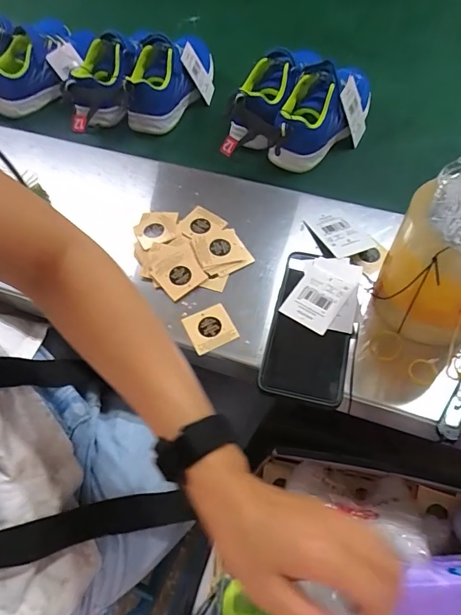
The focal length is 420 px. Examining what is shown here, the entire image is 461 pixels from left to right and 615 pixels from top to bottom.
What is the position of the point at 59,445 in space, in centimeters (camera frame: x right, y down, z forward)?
(-14.8, 12.0, 36.8)

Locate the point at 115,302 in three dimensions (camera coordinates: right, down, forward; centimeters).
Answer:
(-8.0, -0.3, 29.6)

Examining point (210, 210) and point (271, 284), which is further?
point (210, 210)

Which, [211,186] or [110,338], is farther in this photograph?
[211,186]

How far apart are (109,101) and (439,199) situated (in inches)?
18.32

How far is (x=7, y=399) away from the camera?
1.195 ft

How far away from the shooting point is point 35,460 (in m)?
0.347

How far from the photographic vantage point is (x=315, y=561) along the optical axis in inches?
9.34

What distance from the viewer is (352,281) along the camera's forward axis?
420mm

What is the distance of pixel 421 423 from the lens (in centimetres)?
35.9

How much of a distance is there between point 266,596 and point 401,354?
24.0 centimetres

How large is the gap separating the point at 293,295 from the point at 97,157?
0.342 m

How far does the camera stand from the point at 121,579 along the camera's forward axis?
0.415 m

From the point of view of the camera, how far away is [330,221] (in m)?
0.475

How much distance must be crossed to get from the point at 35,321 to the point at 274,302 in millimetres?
277

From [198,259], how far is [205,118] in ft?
0.924

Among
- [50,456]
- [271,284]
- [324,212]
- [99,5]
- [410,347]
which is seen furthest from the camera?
[99,5]

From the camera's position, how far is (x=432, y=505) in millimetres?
456

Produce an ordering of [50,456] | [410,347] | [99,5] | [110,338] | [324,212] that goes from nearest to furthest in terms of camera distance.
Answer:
[110,338] → [50,456] → [410,347] → [324,212] → [99,5]

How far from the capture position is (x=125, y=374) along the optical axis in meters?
0.293

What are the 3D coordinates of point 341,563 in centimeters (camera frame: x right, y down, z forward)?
(6.3, 14.6, 23.8)

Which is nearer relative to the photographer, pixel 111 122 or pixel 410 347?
pixel 410 347

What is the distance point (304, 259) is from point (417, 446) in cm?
24.0
